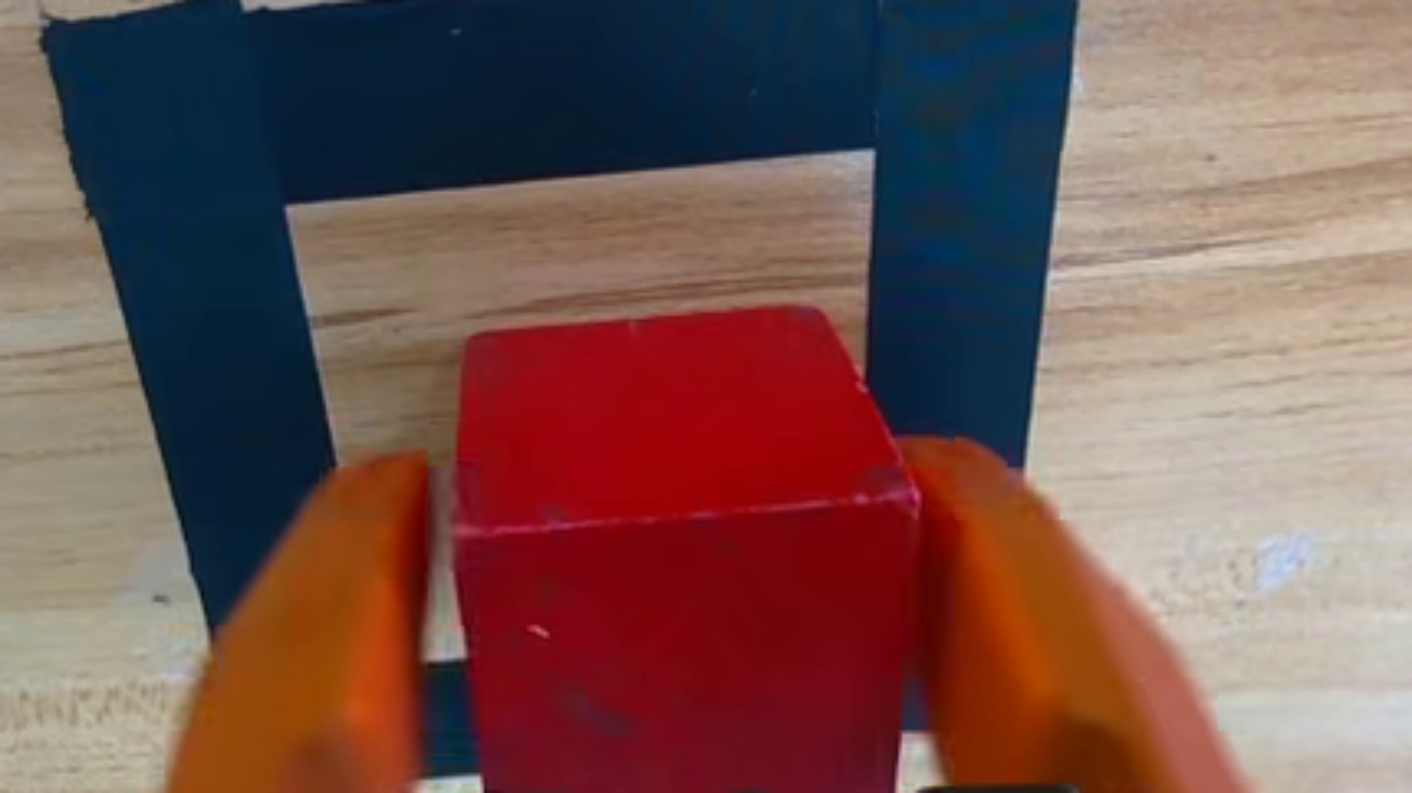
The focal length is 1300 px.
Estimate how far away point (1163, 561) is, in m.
0.163
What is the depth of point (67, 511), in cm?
15.3
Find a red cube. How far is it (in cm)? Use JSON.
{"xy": [686, 495], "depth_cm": 11.2}
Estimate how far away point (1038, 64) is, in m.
0.132
